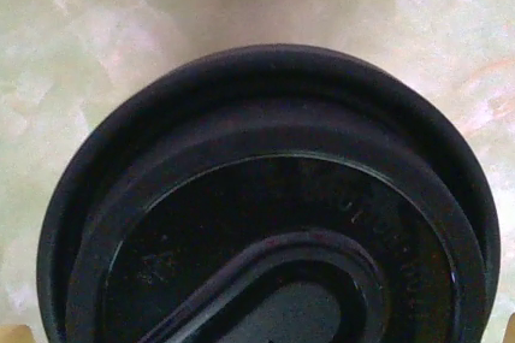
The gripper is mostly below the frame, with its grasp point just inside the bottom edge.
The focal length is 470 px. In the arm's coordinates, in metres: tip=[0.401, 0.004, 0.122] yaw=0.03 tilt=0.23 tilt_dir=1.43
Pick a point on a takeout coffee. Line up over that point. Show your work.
Takeout coffee: pixel (270, 266)
Spot straight below the gripper: (269, 342)
Error right in the picture ~ 0.000 m
Error up in the picture ~ 0.023 m
Picture right, in the arm's axes = (cos(yaw), sin(yaw)) = (cos(0.03), sin(0.03)) = (1.000, 0.030)
Picture up, in the arm's axes = (-sin(yaw), cos(yaw)) = (-0.030, 1.000)
Move = error right * picture right + error up * picture up = 0.000 * (1.000, 0.030) + 0.023 * (-0.030, 1.000) = (-0.001, 0.023) m
New position = tip + move = (0.401, 0.004) + (-0.001, 0.023) = (0.400, 0.027) m
Distance to move = sqrt((-0.001)**2 + 0.023**2) = 0.023 m
Already lined up (within 0.02 m)? 0.023 >= 0.02, so no
